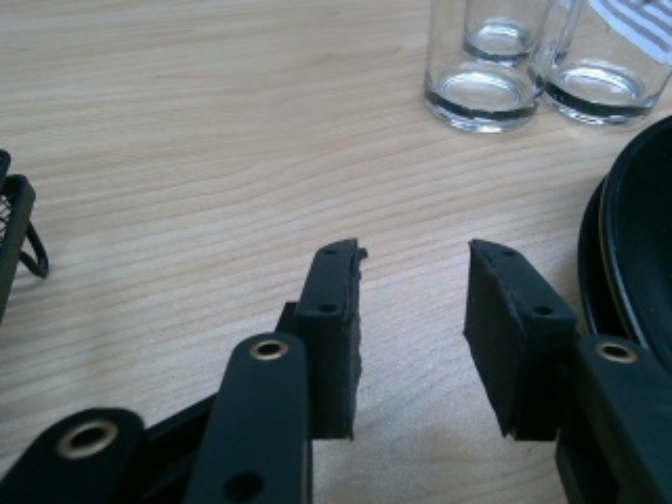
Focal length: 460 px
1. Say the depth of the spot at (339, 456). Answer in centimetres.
Approximately 11.4 cm.
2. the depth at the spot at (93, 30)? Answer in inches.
About 11.6 in from the camera.
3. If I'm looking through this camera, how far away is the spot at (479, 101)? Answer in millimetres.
Approximately 200 mm.
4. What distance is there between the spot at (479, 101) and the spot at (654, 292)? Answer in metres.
About 0.119 m.
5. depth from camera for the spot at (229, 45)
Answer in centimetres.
Roughly 28.0 cm.
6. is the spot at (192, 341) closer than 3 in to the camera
no
